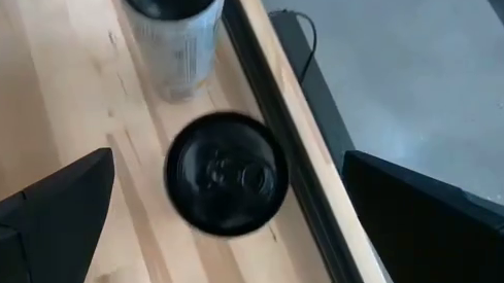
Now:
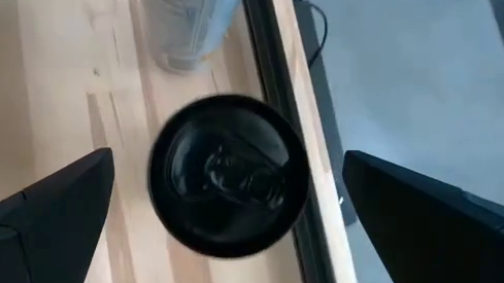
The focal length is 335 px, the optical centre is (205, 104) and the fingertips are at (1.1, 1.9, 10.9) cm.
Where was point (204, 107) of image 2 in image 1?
[199, 124]
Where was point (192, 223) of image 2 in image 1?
[206, 214]
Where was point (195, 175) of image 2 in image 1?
[202, 177]
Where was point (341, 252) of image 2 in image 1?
[354, 232]
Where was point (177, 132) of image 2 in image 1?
[182, 147]
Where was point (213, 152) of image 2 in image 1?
[211, 158]
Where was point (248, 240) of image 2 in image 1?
[250, 221]
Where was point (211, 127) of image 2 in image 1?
[206, 139]
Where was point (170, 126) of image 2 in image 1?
[176, 143]
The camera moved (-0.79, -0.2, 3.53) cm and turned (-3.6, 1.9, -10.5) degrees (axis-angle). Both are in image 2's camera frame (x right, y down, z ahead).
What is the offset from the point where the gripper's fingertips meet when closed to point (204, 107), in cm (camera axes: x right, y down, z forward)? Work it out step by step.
Same point in image 1: (199, 124)
Lens distortion: small
Without the rotation = (199, 124) rotated by (3.6, -1.9, 10.5) degrees = (186, 101)
Disparity in x = 186 - 204 = -18 px
Pixels from centre = 186 - 205 = -19 px
Depth = (focal length * move right - pixels from centre * move ahead) / disparity = (335 * (-0.79) - (-19) * 3.53) / (-18) = (-264.65 - (-67.07)) / (-18) = -197.58 / (-18) = 11.0 cm
Right of the camera = (x - centre x) * depth / focal length = (204 - 205) * 11.0 / 335 = 0.0 cm
Down from the camera = (y - centre y) * depth / focal length = (107 - 104) * 11.0 / 335 = 0.1 cm
From the fingertips = (right, down, depth) - fingertips = (0.0, 0.1, 11.0) - (1.1, 1.9, 10.9) = (-1.1, -1.8, 0.1) cm
Between the fingers? maybe
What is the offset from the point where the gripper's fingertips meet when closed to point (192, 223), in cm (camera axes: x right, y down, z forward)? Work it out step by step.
Same point in image 1: (206, 214)
Lens distortion: small
Without the rotation = (206, 214) rotated by (3.6, -1.9, 10.5) degrees = (177, 189)
Disparity in y = 189 - 223 = -34 px
Pixels from centre = 189 - 104 = 85 px
Depth = (focal length * move down - pixels from centre * move ahead) / disparity = (335 * (-0.2) - 85 * 3.53) / (-34) = (-67 - 300.05) / (-34) = -367.05 / (-34) = 10.8 cm
Right of the camera = (x - centre x) * depth / focal length = (192 - 205) * 10.8 / 335 = -0.4 cm
Down from the camera = (y - centre y) * depth / focal length = (223 - 104) * 10.8 / 335 = 3.8 cm
From the fingertips = (right, down, depth) - fingertips = (-0.4, 3.8, 10.8) - (1.1, 1.9, 10.9) = (-1.5, 1.9, -0.1) cm
Between the fingers? no
